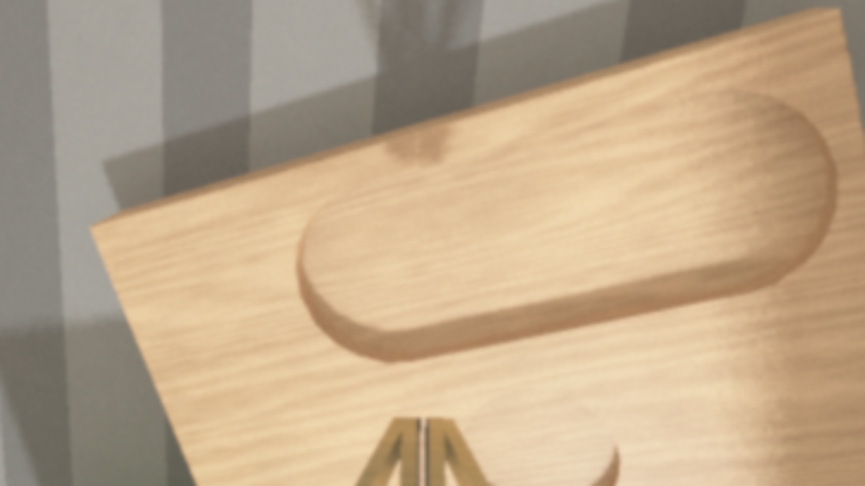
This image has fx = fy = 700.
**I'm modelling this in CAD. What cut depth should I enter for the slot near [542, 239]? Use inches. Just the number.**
0.2

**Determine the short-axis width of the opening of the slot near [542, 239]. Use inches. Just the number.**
1.7

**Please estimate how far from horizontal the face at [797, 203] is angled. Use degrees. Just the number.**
0

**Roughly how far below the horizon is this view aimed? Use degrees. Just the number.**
69

